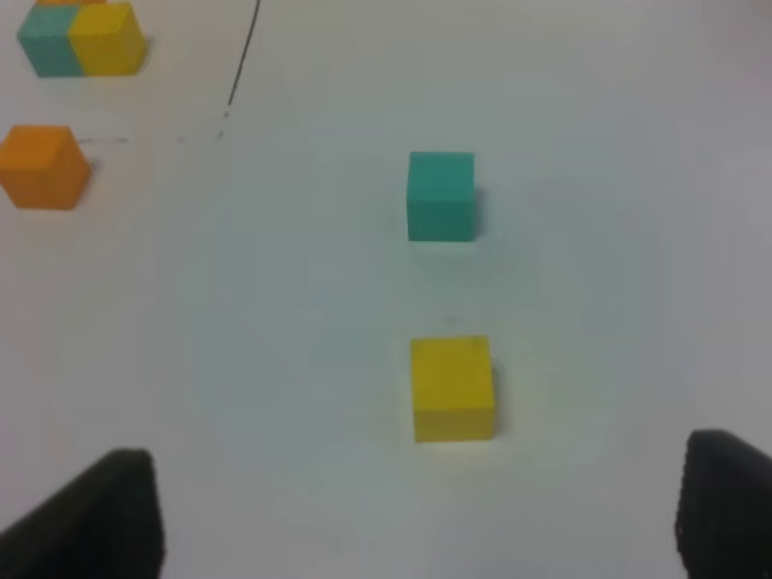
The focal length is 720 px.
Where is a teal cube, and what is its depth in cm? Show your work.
Pixel: (440, 197)
Edges: (442, 152), (442, 241)
Apparent size = 241 - 152 = 89 px
Physical size ≈ 5.5 cm
Distance = focal length × physical size / apparent size = 720 × 5.5 / 89 = 44.5 cm
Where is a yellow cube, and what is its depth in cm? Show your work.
Pixel: (452, 387)
Edges: (451, 338), (456, 440)
Apparent size = √((456 - 451)² + (440 - 338)²) = 102 px
Physical size ≈ 5.2 cm
Distance = focal length × physical size / apparent size = 720 × 5.2 / 102 = 36.7 cm
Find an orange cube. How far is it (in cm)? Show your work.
Pixel: (42, 167)
Edges: (45, 126), (45, 209)
Apparent size = 209 - 126 = 83 px
Physical size ≈ 5.4 cm
Distance = focal length × physical size / apparent size = 720 × 5.4 / 83 = 46.8 cm
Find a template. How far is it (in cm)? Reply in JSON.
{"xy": [81, 40], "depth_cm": 54.3}
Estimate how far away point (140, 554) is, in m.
0.111
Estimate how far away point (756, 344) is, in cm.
39.8
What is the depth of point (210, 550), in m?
0.344
